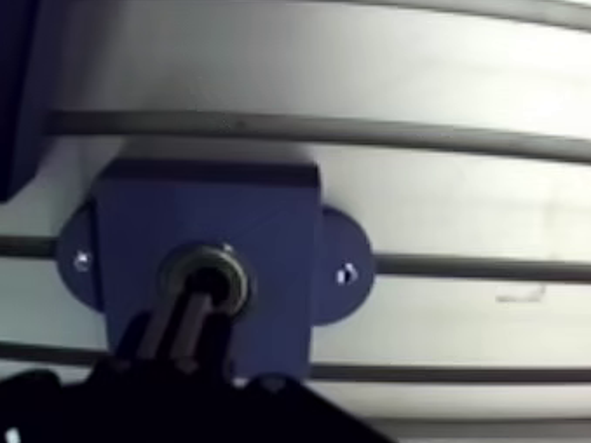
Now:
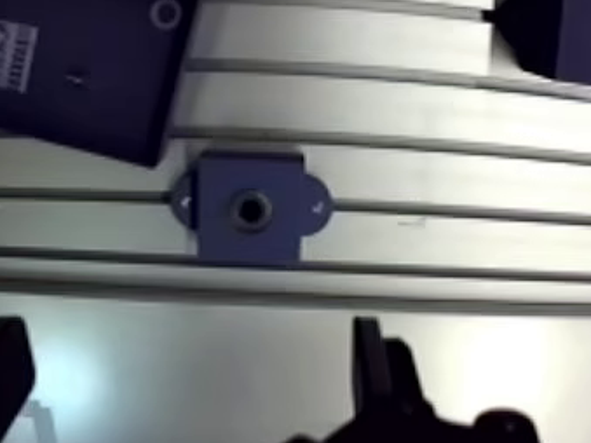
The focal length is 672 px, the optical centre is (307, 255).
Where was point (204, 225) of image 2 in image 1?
[113, 308]
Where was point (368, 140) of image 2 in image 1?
[448, 137]
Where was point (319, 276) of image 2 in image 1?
[349, 388]
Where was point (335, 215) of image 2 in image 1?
[380, 283]
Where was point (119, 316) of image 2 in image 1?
out of view
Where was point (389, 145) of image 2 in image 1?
[489, 149]
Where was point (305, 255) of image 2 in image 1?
[321, 354]
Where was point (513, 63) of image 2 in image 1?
out of view
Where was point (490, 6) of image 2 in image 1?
out of view
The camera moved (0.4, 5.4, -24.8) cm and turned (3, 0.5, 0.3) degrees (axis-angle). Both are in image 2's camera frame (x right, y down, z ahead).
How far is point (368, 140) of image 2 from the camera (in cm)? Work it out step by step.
Same point in image 1: (448, 137)
Lens distortion: small
Without the rotation = (448, 137) rotated by (-3, -0.5, -0.3) degrees = (440, 172)
Disparity in x = 440 − 368 = 72 px
Pixels from centre = 440 − 307 = 133 px
Depth = (focal length × move right − pixels from centre × move ahead) ÷ disparity = (672 × 0.4 − 133 × (-24.8)) ÷ 72 = (268.8 − (-3298.4)) ÷ 72 = 3567.2 ÷ 72 = 49.5 cm
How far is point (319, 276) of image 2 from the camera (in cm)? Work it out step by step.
Same point in image 1: (349, 388)
Lens distortion: small
Without the rotation = (349, 388) rotated by (-3, -0.5, -0.3) degrees = (344, 425)
Disparity in y = 425 − 276 = 149 px
Pixels from centre = 425 − 255 = 170 px
Depth = (focal length × move down − pixels from centre × move ahead) ÷ disparity = (672 × 5.4 − 170 × (-24.8)) ÷ 149 = (3628.8 − (-4216)) ÷ 149 = 7844.8 ÷ 149 = 52.6 cm
